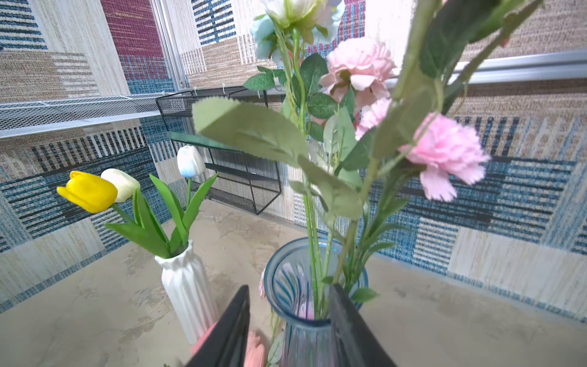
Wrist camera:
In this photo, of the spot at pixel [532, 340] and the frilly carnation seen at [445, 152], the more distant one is the spot at pixel [532, 340].
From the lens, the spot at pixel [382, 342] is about 35.0 centimeters away.
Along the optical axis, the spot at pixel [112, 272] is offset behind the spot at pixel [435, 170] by 43.2 centimeters.
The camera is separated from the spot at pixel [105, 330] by 40.8 centimeters.
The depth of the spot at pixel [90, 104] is 54.7 centimeters.
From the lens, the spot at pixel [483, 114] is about 34.8 centimeters away.
